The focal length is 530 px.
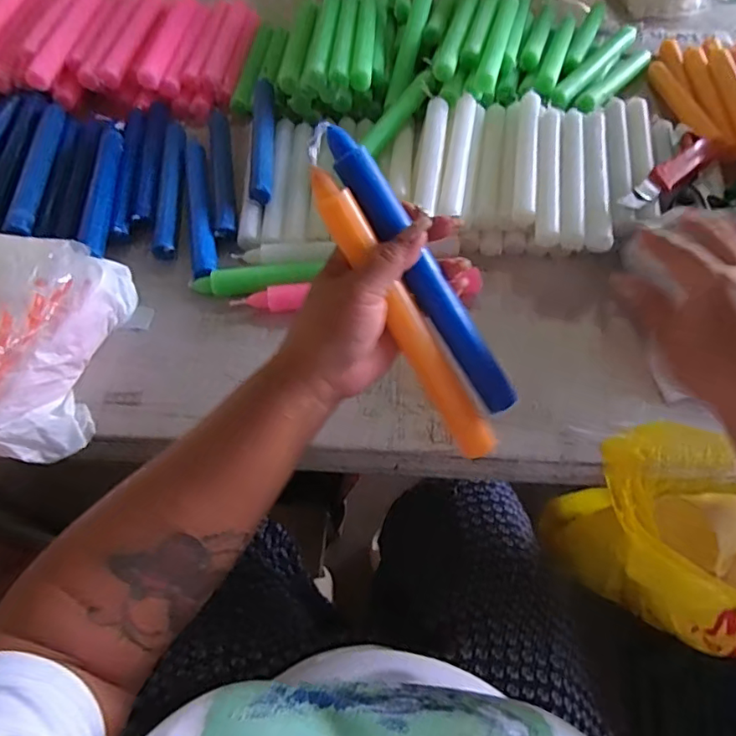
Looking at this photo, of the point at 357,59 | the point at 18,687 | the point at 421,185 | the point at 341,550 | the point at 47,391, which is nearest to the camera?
the point at 18,687

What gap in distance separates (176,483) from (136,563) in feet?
0.14

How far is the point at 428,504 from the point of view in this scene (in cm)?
63.3

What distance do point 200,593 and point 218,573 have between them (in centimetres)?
1.4

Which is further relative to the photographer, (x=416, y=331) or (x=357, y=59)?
(x=357, y=59)

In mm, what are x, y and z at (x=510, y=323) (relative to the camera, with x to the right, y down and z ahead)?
(129, -41, 468)

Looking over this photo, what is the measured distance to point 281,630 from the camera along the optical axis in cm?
50.1

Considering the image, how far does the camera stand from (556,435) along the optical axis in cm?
41.3

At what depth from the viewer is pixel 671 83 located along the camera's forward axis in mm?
641

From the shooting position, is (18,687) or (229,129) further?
(229,129)

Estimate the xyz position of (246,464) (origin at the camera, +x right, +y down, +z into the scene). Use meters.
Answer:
(-0.069, 0.054, 0.307)

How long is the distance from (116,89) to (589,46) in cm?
58.8

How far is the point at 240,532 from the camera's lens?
0.32 meters

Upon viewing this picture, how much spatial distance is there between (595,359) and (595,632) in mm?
728

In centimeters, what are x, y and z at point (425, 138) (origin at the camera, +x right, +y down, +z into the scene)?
(6.0, -23.6, 52.9)

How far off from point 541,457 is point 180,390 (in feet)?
0.99

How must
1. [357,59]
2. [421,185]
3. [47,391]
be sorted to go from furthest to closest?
1. [357,59]
2. [421,185]
3. [47,391]

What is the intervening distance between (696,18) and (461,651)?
93.5 cm

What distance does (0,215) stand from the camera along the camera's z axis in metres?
0.51

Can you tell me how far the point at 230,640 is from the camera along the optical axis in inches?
19.17

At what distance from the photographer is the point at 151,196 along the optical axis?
0.54 metres

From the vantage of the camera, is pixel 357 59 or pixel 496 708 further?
pixel 357 59

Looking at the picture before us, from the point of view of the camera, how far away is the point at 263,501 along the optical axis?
319mm
